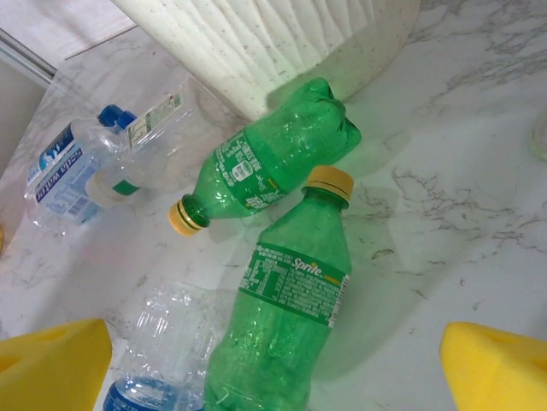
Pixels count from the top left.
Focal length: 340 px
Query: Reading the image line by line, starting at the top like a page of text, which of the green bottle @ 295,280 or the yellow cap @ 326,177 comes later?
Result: The green bottle.
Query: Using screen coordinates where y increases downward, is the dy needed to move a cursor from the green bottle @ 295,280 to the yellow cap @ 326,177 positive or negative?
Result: Negative.
